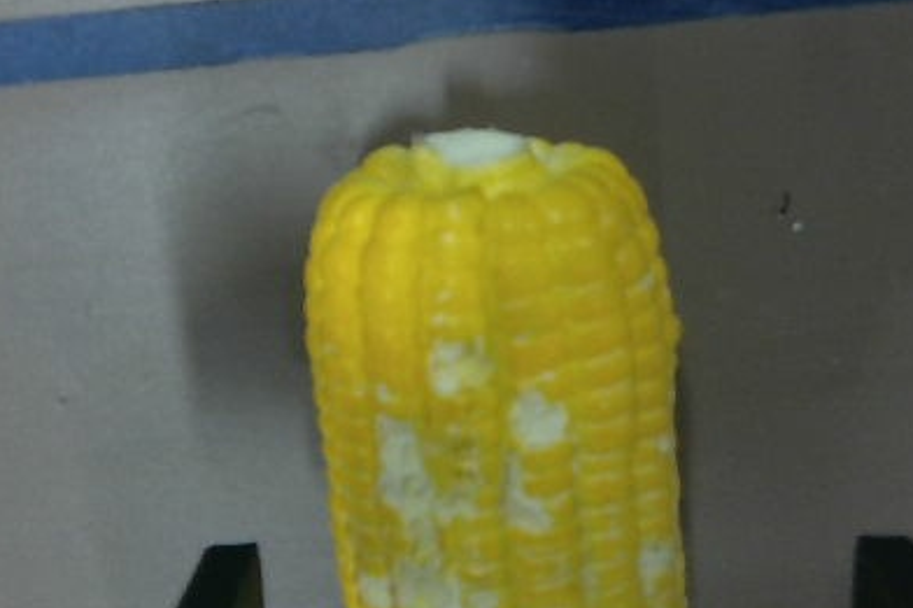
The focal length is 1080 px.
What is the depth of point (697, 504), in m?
0.183
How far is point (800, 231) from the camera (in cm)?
17.1
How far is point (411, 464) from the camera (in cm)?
13.7
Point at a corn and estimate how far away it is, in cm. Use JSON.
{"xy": [494, 327], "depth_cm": 13.1}
